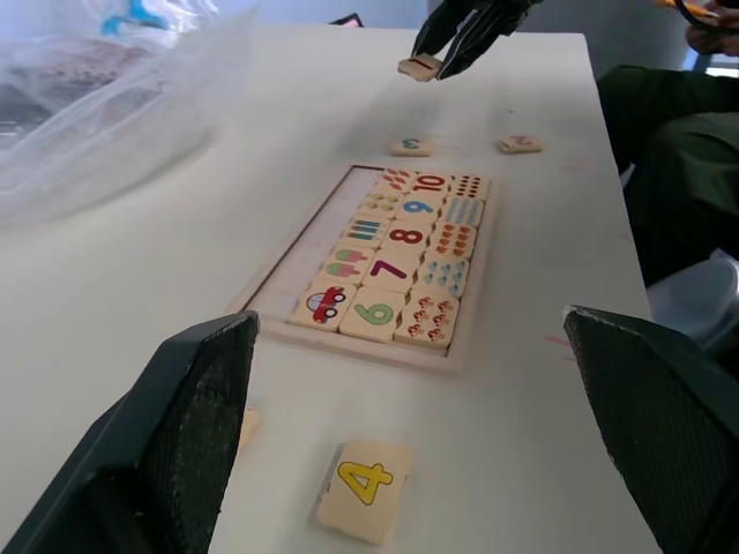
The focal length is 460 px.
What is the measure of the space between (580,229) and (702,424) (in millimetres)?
269

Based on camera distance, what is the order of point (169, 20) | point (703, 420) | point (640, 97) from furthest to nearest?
point (640, 97) → point (169, 20) → point (703, 420)

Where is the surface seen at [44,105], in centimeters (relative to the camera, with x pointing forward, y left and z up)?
(46.0, 33.2, 17.4)

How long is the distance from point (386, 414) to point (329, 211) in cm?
17.3

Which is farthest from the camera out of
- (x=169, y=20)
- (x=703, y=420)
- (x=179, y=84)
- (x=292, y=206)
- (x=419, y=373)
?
(x=169, y=20)

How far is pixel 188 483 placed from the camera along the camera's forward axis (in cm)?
6.4

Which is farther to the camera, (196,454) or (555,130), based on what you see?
(555,130)

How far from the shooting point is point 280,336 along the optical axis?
0.237 m

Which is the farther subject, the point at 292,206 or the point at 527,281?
the point at 292,206

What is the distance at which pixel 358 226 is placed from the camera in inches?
12.18

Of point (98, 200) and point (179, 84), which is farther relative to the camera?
point (179, 84)

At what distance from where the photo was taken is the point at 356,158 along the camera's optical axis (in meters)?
0.400

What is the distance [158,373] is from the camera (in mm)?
66

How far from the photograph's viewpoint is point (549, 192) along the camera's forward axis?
345 mm

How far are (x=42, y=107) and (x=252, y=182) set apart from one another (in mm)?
269

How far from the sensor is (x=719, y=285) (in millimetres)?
421

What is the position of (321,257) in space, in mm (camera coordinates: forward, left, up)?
(287, 30, 11)

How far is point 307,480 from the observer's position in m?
0.178

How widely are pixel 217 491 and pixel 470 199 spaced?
290mm

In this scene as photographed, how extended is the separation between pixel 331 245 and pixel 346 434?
136 mm

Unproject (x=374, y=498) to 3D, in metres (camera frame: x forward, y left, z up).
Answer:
(0.169, -0.002, -0.083)

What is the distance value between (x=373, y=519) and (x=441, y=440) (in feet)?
0.142

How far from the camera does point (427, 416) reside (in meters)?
0.199
